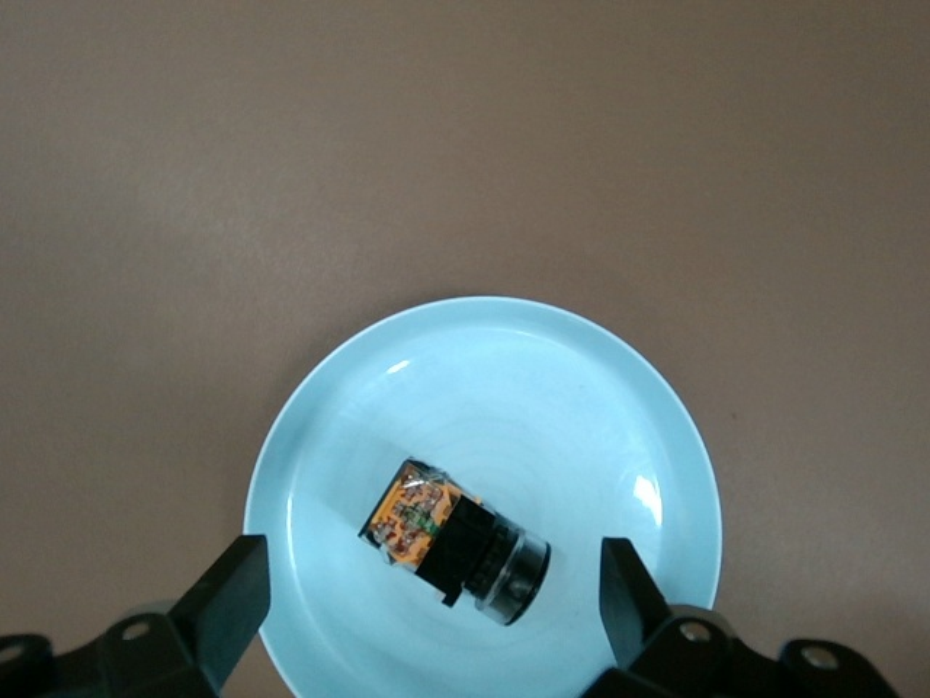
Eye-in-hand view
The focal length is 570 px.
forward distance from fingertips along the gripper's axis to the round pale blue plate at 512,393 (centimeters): 7.8
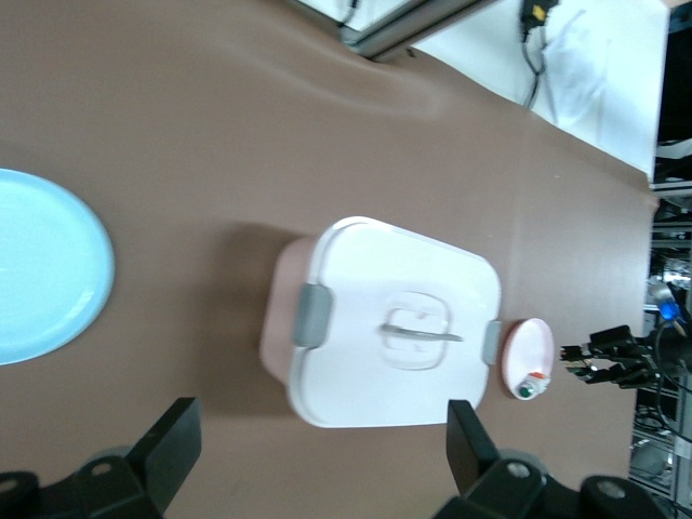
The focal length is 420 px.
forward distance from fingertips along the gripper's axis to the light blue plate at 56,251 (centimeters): 26.8
